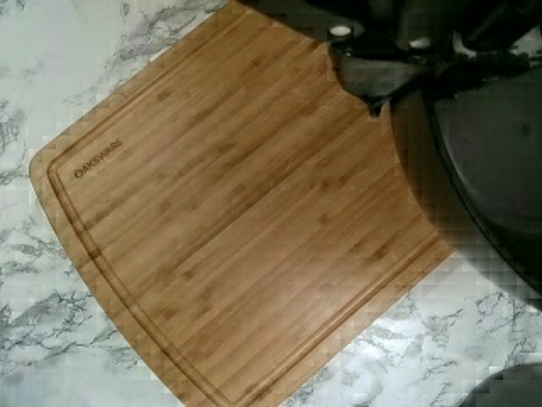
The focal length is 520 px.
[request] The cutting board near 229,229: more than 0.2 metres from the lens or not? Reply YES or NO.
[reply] YES
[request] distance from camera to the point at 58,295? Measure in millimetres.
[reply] 462 millimetres
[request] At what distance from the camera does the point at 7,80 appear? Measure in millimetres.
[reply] 509 millimetres
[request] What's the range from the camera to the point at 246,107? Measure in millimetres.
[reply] 459 millimetres
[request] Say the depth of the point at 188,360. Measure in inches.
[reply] 16.8 inches
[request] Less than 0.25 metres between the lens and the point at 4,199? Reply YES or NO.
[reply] NO
